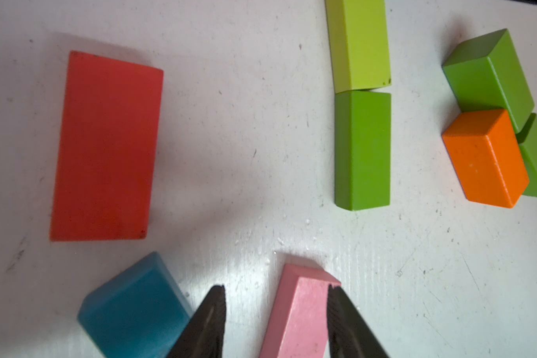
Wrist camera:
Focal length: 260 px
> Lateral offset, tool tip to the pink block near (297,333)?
Right: 1.1 cm.
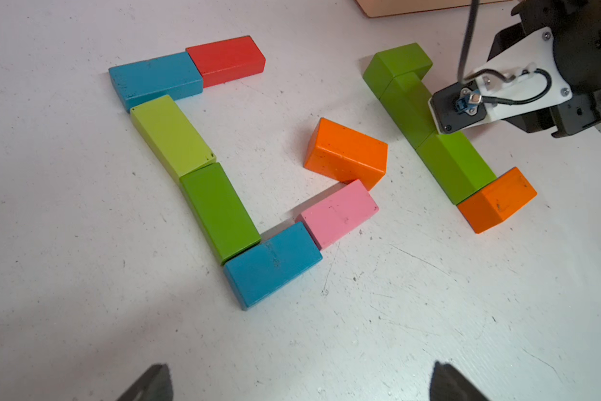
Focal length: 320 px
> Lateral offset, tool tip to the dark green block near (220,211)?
Left: 5.1 cm.
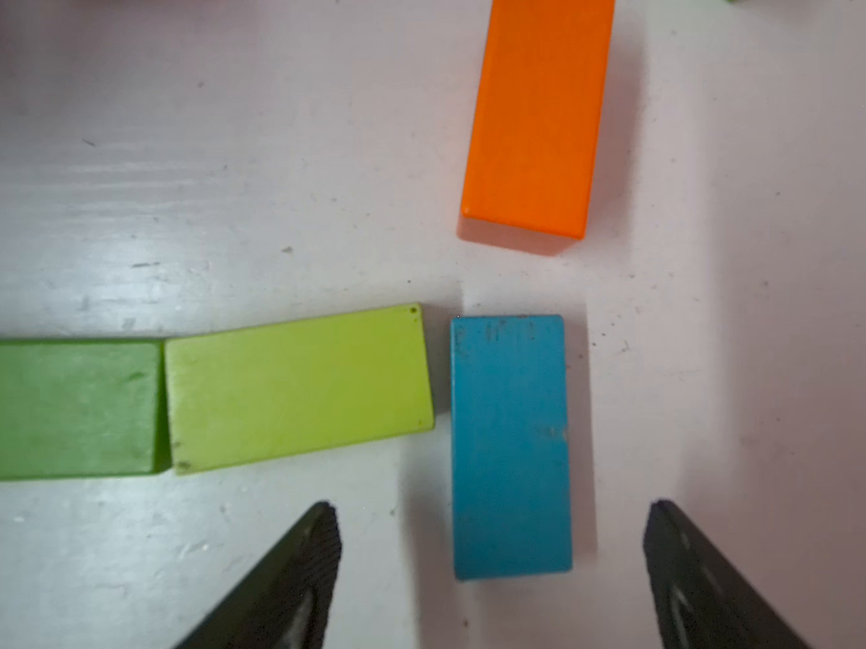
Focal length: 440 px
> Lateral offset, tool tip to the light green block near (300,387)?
Left: 4.8 cm.
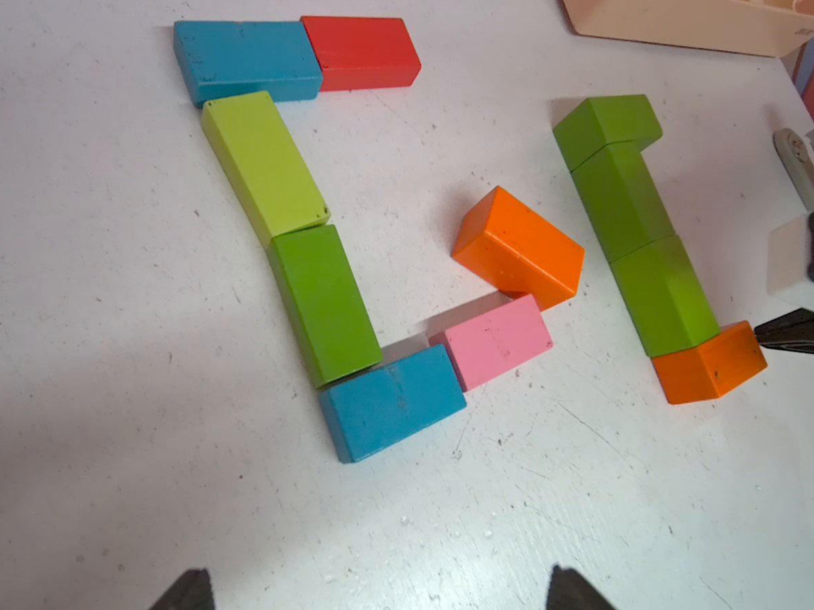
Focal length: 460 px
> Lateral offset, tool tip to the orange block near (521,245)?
Right: 7.1 cm.
